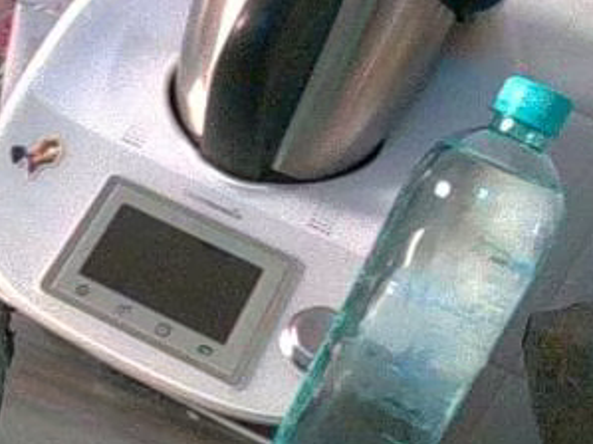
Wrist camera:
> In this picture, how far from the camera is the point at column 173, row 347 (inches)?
16.5 inches
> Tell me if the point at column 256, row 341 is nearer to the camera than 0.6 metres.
yes
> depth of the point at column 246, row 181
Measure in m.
0.481 metres
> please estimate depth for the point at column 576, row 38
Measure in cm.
70.9 centimetres
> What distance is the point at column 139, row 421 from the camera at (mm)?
403 millimetres
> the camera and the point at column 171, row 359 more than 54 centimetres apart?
no
